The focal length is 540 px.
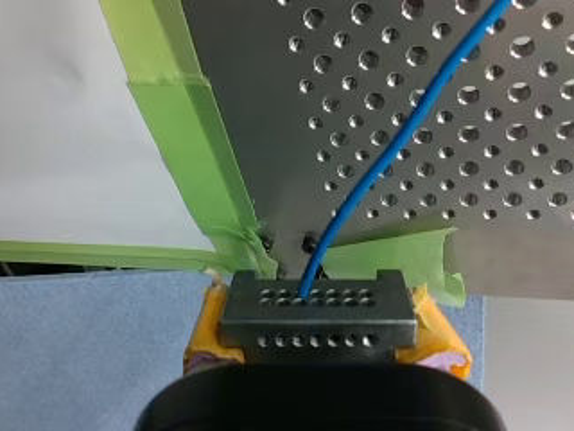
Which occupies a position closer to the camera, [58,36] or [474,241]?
[58,36]

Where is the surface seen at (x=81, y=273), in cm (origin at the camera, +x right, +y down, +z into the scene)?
(-15.8, 4.5, 42.3)

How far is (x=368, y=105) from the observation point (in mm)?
250

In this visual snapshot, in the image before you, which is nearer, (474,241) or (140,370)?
(474,241)

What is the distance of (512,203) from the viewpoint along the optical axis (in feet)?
0.884

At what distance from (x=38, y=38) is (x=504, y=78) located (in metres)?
0.221

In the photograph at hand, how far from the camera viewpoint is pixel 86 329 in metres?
0.449

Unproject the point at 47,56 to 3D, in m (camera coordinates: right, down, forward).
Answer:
(-0.120, -0.080, 0.281)

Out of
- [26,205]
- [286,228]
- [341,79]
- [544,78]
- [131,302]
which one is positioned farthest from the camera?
[131,302]

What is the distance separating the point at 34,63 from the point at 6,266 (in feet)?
0.752

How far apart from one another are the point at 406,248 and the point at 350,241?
0.034 meters

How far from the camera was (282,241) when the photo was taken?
1.095ft

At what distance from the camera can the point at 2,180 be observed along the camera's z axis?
14.60 inches

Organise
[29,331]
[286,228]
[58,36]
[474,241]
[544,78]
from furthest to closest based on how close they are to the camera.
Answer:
[29,331]
[286,228]
[474,241]
[58,36]
[544,78]

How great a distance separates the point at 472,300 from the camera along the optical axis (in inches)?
14.18

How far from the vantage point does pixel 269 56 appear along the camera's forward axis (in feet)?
0.803

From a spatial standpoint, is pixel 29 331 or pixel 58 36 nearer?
pixel 58 36

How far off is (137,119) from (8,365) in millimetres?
314

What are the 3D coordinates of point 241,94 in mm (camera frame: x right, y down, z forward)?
(-22, -58, 263)

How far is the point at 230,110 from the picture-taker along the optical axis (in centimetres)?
27.2

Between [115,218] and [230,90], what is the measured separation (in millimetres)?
150

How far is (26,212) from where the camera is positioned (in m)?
0.391
